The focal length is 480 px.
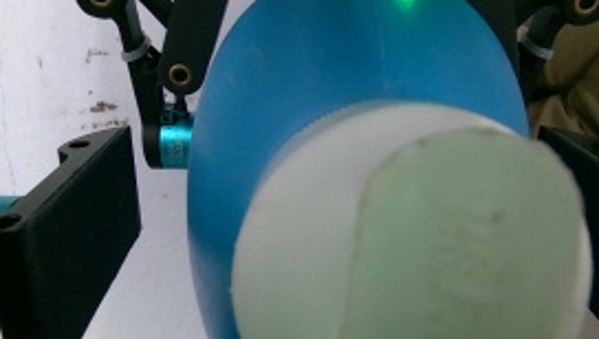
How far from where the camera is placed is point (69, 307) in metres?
0.079

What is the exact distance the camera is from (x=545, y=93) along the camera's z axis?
0.496m

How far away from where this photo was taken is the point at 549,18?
124 mm

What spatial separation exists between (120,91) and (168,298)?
0.445 ft

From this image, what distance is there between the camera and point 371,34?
0.079m

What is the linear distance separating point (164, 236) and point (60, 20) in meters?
0.150

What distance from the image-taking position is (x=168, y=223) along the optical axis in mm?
306

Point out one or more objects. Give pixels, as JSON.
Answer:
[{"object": "white cap", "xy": [417, 263]}]

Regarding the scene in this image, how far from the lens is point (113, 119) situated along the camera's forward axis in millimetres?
296

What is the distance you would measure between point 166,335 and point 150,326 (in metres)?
0.011

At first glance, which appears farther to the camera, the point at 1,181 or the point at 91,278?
the point at 1,181

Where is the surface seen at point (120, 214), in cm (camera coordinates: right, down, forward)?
(-3.7, 0.9, 9.9)

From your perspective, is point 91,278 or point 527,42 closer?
point 91,278

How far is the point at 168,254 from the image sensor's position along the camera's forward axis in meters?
0.308

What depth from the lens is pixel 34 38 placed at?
28.7cm

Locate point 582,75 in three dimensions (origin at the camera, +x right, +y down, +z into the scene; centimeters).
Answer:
(27.5, -9.1, 46.3)

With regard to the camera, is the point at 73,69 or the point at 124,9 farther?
the point at 73,69

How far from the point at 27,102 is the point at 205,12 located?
235 mm
